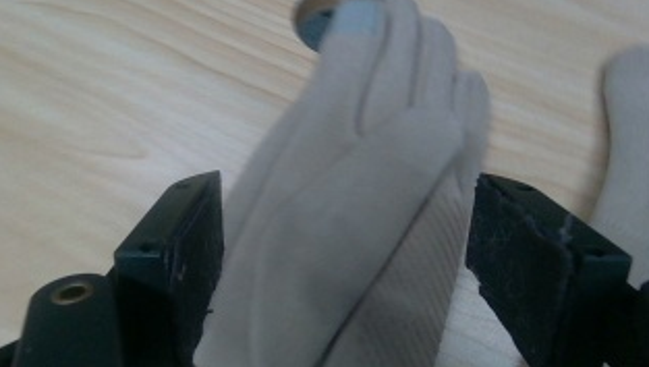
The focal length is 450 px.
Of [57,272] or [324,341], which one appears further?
[57,272]

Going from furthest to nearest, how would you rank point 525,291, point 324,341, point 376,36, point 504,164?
point 376,36 → point 504,164 → point 324,341 → point 525,291

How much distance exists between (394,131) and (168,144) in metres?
0.09

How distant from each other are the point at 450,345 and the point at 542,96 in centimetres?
11.4

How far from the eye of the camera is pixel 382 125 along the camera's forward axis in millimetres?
183

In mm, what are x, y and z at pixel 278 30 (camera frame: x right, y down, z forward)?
(-21, -71, 209)

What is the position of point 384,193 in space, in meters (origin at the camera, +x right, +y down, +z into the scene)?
(0.022, 0.004, 0.166)

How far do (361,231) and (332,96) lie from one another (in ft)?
0.20

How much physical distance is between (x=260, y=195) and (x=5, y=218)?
0.10 metres

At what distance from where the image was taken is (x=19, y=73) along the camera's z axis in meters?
0.19

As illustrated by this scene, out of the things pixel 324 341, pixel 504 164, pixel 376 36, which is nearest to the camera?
pixel 324 341

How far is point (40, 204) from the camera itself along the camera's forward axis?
0.546 ft

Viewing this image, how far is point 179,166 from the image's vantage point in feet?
0.57

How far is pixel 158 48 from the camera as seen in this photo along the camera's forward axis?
202 mm

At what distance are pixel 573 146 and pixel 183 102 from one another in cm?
16.0

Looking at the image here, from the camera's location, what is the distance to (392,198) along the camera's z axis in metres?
0.17

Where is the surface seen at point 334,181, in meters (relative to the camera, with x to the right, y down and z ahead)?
(0.004, -0.001, 0.169)

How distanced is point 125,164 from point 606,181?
0.599 ft

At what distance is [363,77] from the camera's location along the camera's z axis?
0.630 ft

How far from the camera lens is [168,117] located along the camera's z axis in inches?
7.31

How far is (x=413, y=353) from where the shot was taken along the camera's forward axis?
0.14 metres

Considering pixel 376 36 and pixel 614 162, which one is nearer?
pixel 614 162

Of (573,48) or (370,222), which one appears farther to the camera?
(573,48)
